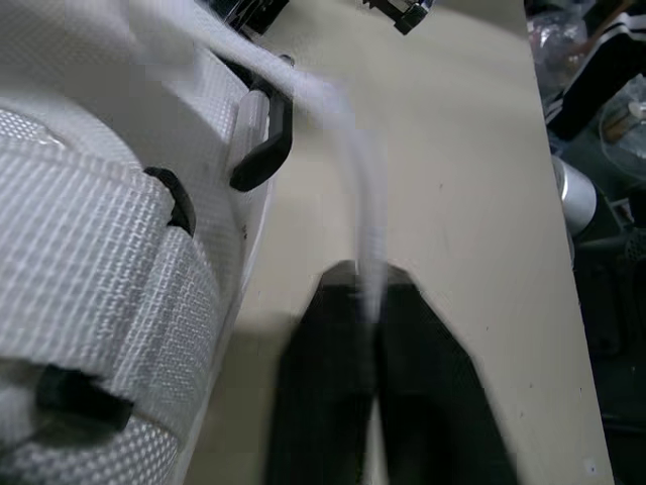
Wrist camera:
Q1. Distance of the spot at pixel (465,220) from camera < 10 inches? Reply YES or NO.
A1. YES

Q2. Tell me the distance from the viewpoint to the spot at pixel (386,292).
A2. The spot at pixel (386,292) sits about 2.9 inches away.

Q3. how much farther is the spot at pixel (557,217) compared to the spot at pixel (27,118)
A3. It's 4.2 inches farther away.

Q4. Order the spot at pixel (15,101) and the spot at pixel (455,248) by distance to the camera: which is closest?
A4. The spot at pixel (15,101), it seems.

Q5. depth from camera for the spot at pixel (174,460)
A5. About 2.5 inches from the camera.

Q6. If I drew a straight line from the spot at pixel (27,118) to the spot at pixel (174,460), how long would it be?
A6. Approximately 2.4 inches.

